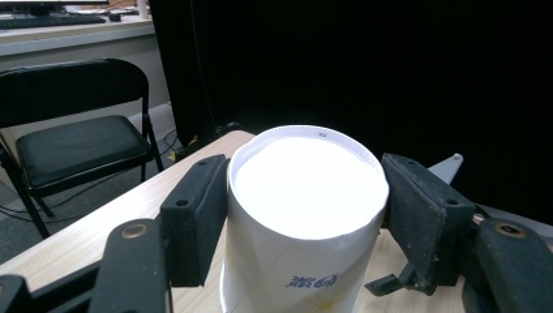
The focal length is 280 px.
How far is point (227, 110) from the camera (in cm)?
148.1
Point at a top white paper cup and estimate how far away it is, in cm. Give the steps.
Pixel: (307, 215)
Edge pixels: (229, 216), (379, 226)
Apparent span = sqrt((379 - 229)**2 + (226 - 216)**2) = 150 px
Physical span ~ 4.7 cm
Depth = focal length * physical span / apparent span = 280 * 4.7 / 150 = 8.8 cm
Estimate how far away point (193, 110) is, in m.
1.576
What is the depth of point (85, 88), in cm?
85.1
